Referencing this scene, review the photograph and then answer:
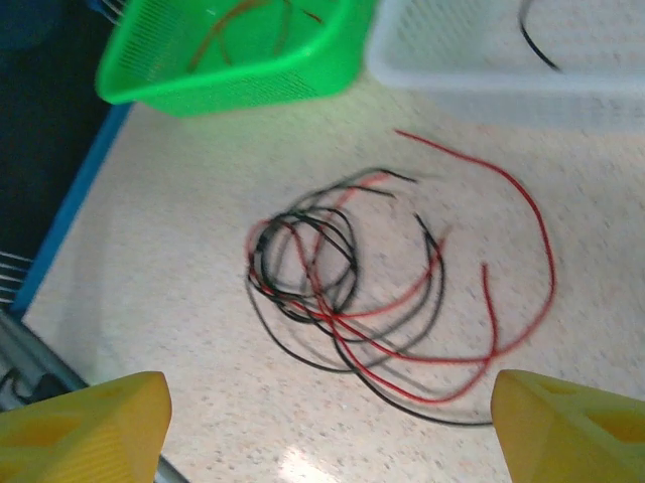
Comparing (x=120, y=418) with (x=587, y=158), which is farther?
(x=587, y=158)

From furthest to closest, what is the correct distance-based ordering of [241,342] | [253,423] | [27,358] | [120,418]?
[27,358] → [241,342] → [253,423] → [120,418]

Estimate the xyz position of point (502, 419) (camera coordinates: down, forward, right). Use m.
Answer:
(0.040, 0.089, 0.041)

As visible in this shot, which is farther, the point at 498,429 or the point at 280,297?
the point at 280,297

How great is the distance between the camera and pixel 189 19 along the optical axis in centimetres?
59.0

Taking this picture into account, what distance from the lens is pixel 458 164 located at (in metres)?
0.332

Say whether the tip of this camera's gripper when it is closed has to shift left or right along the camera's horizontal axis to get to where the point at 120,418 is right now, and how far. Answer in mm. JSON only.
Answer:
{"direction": "left", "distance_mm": 40}

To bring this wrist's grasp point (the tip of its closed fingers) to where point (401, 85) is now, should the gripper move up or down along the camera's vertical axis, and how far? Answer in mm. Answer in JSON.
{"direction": "up", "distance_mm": 140}

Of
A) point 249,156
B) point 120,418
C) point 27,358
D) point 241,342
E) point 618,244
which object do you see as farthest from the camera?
point 27,358

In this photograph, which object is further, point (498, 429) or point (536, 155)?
point (536, 155)

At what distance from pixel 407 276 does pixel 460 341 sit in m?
0.065

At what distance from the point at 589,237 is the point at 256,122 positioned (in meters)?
0.366

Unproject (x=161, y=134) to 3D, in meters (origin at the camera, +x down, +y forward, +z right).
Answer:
(-0.163, 0.572, -0.237)

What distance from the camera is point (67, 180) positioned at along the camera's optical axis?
67.1 centimetres

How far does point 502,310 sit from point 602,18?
0.797 ft

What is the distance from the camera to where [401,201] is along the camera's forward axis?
347mm

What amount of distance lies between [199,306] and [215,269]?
0.043m

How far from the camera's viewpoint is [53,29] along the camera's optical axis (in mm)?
605

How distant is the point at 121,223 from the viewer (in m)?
0.549

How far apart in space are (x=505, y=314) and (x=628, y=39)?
22.5 cm

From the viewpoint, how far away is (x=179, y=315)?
0.434 metres

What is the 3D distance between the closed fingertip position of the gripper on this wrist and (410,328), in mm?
226

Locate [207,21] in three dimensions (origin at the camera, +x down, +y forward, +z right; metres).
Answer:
(-0.343, 0.599, -0.179)

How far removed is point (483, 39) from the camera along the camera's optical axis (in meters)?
0.350

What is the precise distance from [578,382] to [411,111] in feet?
0.856

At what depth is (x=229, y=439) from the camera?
1.157 feet

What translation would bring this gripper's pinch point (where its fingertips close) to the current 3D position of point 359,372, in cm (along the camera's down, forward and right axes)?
(6.7, 22.1, 2.7)
